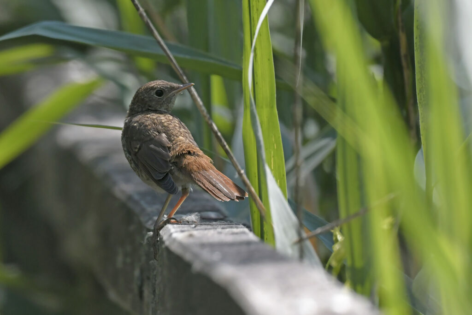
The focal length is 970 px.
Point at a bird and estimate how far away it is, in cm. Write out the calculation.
Position in the image: (169, 149)
Edges: (135, 92), (219, 200)
Size in the image = sqrt((219 - 135)^2 + (200 - 92)^2) = 137 px
Actual size: about 11.5 cm
Depth = focal length * actual size / size in the image = 970 * 11.5 / 137 = 81.4 cm
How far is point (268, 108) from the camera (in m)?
0.672
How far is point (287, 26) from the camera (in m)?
1.106
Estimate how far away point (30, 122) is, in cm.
87.1
